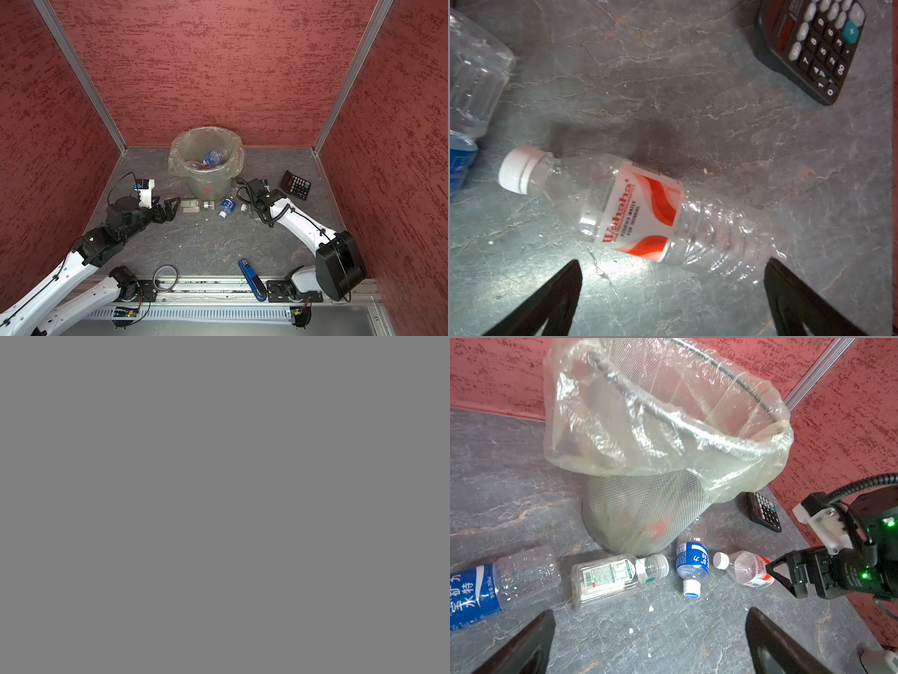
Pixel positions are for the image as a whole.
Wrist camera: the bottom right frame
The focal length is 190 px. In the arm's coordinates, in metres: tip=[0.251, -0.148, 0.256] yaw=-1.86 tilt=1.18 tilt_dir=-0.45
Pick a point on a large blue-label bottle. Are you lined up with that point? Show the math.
Large blue-label bottle: pixel (468, 595)
Where the gripper would land, going straight down: (586, 660)
Offset right in the image ≈ -0.148 m
Offset up in the image ≈ 0.051 m
Image right, in the arm's axes = (cos(yaw), sin(yaw)) = (cos(-1.86), sin(-1.86)) = (-0.285, -0.958)
Image up, in the arm's axes = (-sin(yaw), cos(yaw)) = (0.958, -0.285)
Move = offset right * image right + offset up * image up = -0.148 * (-0.285, -0.958) + 0.051 * (0.958, -0.285) = (0.091, 0.127) m
Target = tip + move = (0.251, -0.148) + (0.091, 0.127) = (0.342, -0.021) m
Length of the move = sqrt(0.091^2 + 0.127^2) = 0.156 m
Lined up (within 0.02 m)? 0.156 >= 0.02, so no
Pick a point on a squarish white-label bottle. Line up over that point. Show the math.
Squarish white-label bottle: pixel (612, 577)
Where the gripper would land, going straight down: (586, 660)
Offset right in the image ≈ 0.013 m
Offset up in the image ≈ 0.092 m
Image right, in the arm's axes = (cos(yaw), sin(yaw)) = (cos(-1.86), sin(-1.86)) = (-0.285, -0.958)
Image up, in the arm's axes = (-sin(yaw), cos(yaw)) = (0.958, -0.285)
Move = offset right * image right + offset up * image up = 0.013 * (-0.285, -0.958) + 0.092 * (0.958, -0.285) = (0.084, -0.039) m
Target = tip + move = (0.251, -0.148) + (0.084, -0.039) = (0.335, -0.187) m
Length of the move = sqrt(0.084^2 + (-0.039)^2) = 0.093 m
Lined up before the move (within 0.02 m)? 0.093 >= 0.02, so no
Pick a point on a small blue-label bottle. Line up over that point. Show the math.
Small blue-label bottle: pixel (692, 561)
Where the gripper would land, going straight down: (586, 660)
Offset right in the image ≈ 0.158 m
Offset up in the image ≈ 0.136 m
Image right, in the arm's axes = (cos(yaw), sin(yaw)) = (cos(-1.86), sin(-1.86)) = (-0.285, -0.958)
Image up, in the arm's axes = (-sin(yaw), cos(yaw)) = (0.958, -0.285)
Move = offset right * image right + offset up * image up = 0.158 * (-0.285, -0.958) + 0.136 * (0.958, -0.285) = (0.085, -0.190) m
Target = tip + move = (0.251, -0.148) + (0.085, -0.190) = (0.336, -0.338) m
Length of the move = sqrt(0.085^2 + (-0.190)^2) = 0.208 m
Lined up before the move (within 0.02 m)? 0.208 >= 0.02, so no
